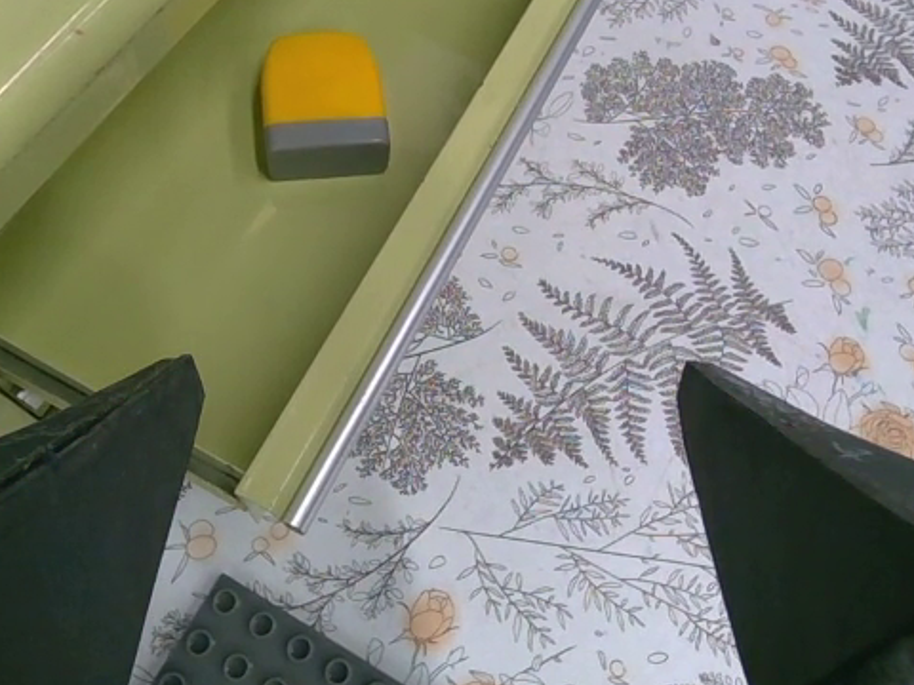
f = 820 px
The horizontal direction the yellow-and-grey block located at 322,105 must move in the image to reach the drawer located at 166,257 is left.
Increasing the gripper's distance from the dark grey studded plate located at 256,672 requires a lateral move to the right.
Sliding the yellow-and-grey block located at 322,105 over to the dark grey studded plate located at 256,672 would move it in the image in this vertical direction: down.
Considering only the image's vertical axis, the way the dark grey studded plate located at 256,672 lies from the drawer located at 166,257 is down.
